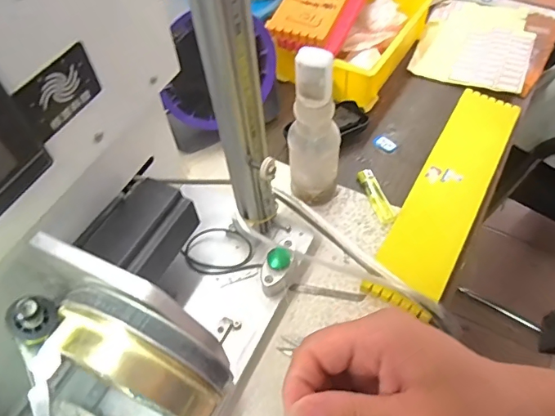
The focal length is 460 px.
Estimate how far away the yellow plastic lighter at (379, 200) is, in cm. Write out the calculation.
Opposite edges: (359, 171), (392, 223)
Physical size ≈ 7.6 cm
Apparent size = √((392 − 359)² + (223 − 171)²) = 62 px
Depth = focal length × physical size / apparent size = 460 × 7.6 / 62 = 56.4 cm
